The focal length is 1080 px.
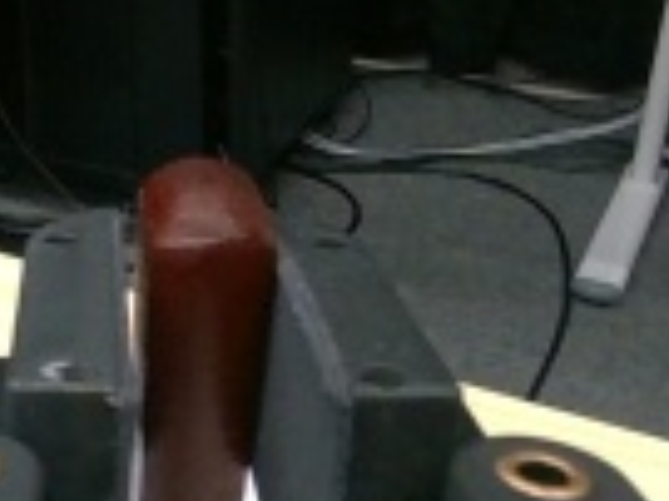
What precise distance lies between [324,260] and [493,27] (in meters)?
2.26

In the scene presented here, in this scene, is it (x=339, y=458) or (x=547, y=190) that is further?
(x=547, y=190)

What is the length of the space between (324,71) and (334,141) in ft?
0.69

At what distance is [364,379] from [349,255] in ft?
0.07

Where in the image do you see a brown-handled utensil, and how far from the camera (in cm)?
(195, 295), 9.2 cm

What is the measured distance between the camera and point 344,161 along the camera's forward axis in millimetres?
2078

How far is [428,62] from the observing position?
7.778 ft

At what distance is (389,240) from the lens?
72.90 inches

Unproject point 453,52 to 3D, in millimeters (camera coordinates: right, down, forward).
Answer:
(231, -412, 2335)

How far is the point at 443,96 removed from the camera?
7.631 feet

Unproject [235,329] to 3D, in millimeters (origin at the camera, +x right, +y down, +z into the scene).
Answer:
(-9, 7, 94)

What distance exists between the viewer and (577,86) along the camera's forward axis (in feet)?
7.60

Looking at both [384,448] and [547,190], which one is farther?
[547,190]

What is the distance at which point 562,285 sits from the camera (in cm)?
177.9

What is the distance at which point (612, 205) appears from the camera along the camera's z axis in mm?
1909

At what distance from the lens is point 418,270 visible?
5.873 ft

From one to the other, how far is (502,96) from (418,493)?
230.4 cm

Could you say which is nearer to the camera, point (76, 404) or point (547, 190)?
point (76, 404)
